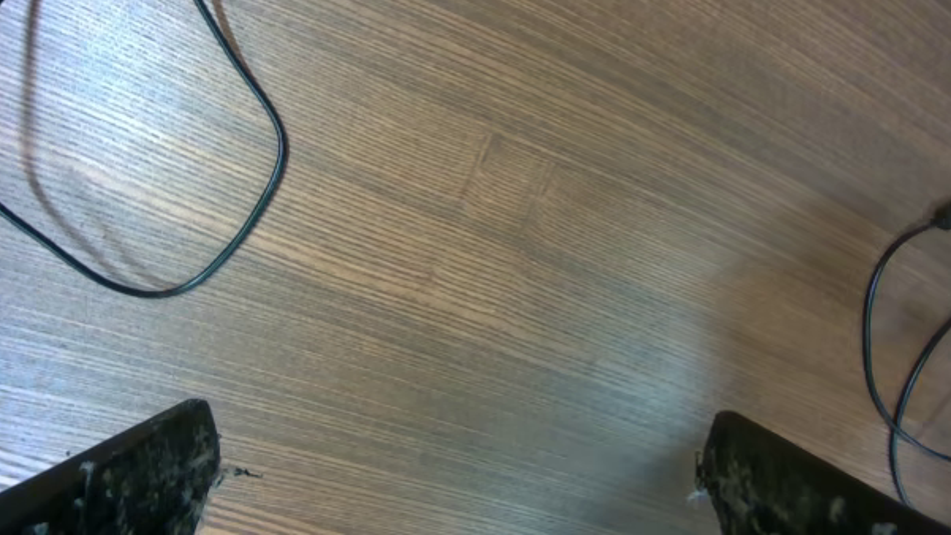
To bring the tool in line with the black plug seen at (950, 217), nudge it right.
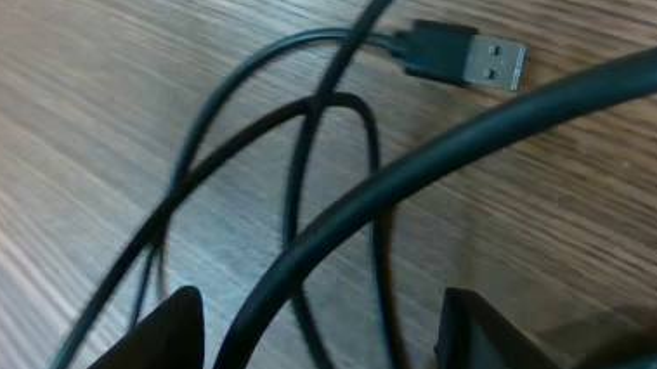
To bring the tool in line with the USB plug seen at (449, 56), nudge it right.
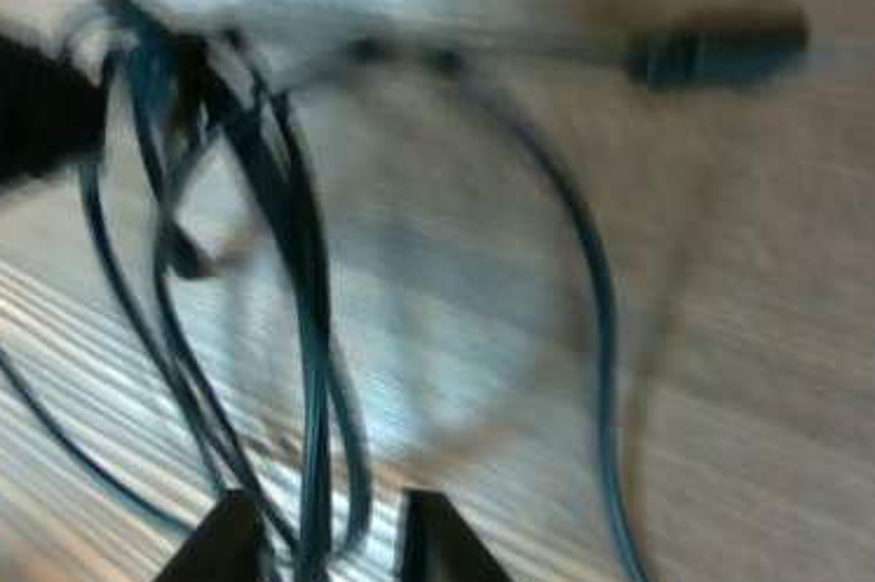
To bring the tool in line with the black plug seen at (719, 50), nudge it right.
